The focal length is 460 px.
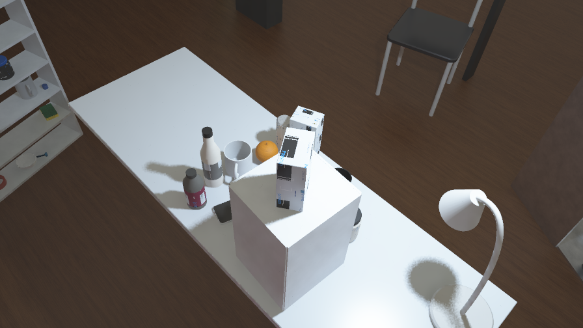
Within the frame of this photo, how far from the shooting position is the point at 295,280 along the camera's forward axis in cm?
112.5

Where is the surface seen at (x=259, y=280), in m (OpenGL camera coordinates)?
(-0.087, -0.317, -1.253)

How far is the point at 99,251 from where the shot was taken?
2309 mm

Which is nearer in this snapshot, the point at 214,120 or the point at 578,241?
the point at 214,120

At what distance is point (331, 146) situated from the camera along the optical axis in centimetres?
281.9

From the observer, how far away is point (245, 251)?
47.90 inches

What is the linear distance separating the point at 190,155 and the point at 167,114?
0.718ft

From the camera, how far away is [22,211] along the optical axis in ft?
8.01

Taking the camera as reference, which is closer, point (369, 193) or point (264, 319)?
point (369, 193)

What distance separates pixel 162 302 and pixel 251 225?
129.6 centimetres

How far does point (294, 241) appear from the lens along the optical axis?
97.5 centimetres

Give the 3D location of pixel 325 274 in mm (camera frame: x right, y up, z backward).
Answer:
(92, -303, -1263)

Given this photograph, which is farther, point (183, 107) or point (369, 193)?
point (183, 107)

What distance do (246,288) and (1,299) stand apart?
1.53 metres

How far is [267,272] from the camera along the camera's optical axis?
3.798ft

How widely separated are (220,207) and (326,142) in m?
1.51

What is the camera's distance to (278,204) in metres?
1.02
